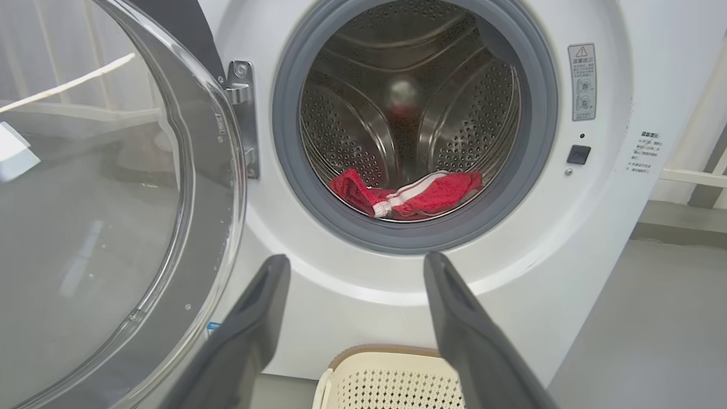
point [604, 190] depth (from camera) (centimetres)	41.4
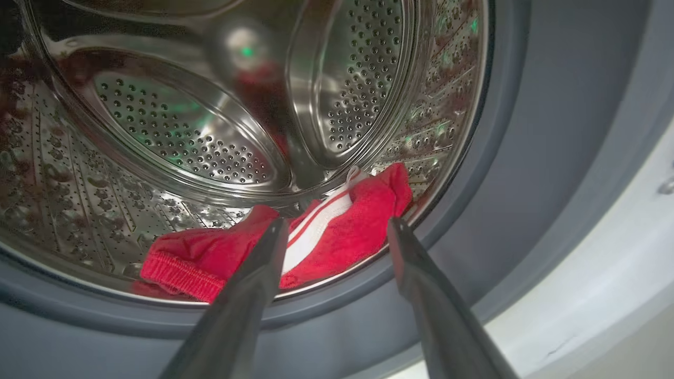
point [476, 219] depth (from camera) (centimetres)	16.2
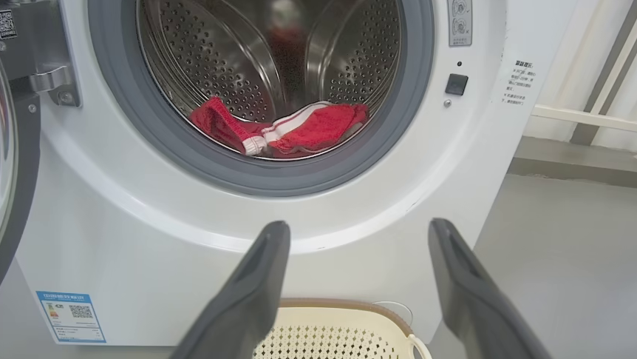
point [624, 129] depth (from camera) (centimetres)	127.7
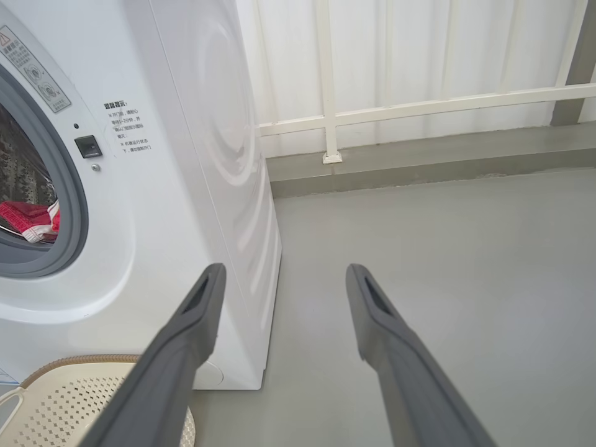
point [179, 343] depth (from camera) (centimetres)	7.1
